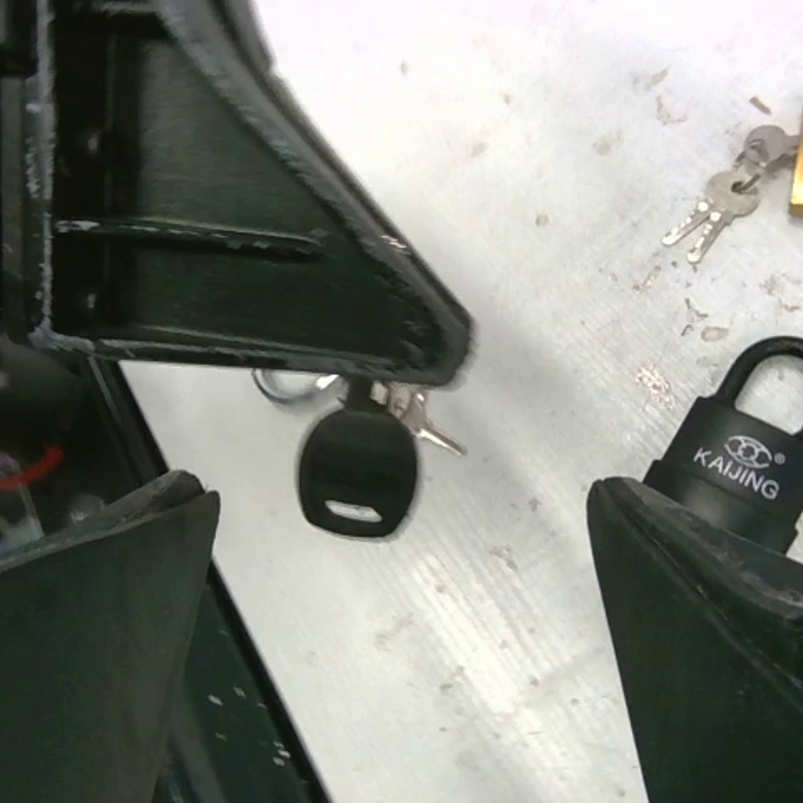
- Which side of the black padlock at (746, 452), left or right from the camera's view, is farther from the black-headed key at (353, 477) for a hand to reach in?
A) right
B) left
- A) right
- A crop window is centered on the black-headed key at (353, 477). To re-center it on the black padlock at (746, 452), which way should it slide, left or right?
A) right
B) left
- A) right
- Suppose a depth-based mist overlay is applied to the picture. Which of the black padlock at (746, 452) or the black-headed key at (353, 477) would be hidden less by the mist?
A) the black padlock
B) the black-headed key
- B) the black-headed key
